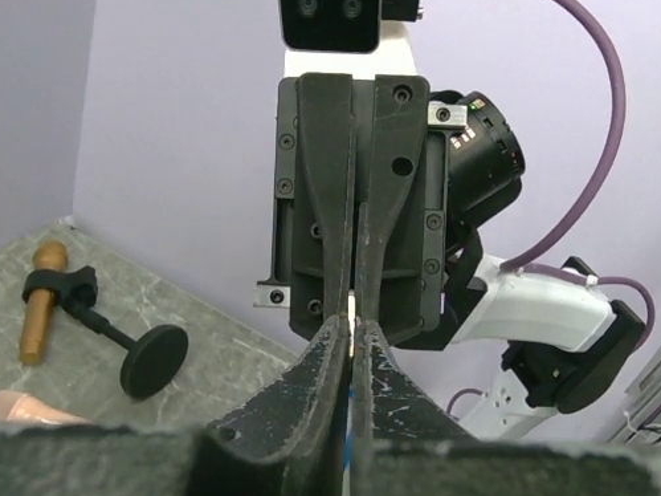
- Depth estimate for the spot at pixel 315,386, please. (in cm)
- around 9.7 centimeters
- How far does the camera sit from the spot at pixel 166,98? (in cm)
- around 91.7 centimeters
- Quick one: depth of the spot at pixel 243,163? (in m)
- around 0.912 meters
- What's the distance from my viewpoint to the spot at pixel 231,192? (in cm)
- around 94.2 centimeters
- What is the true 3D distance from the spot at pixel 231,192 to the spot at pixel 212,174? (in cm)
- around 4.1 centimeters
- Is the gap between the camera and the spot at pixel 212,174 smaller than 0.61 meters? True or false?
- false
